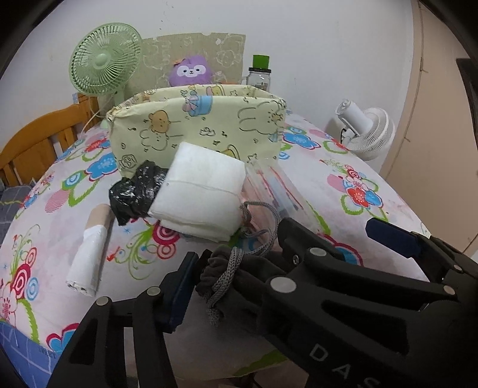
### What width must the gripper clear to close on the white cloth at (196, 201)?
(a) 12 millimeters (b) 67 millimeters (c) 22 millimeters (d) 38 millimeters
b

### Between the green lid at (259, 61) and the white cloth at (196, 201), which is further from where the shot was taken?
(a) the green lid (b) the white cloth
a

### Straight-line distance, the white roll at (87, 255) to the white cloth at (196, 201)?
(a) 228 millimeters (b) 109 millimeters
b

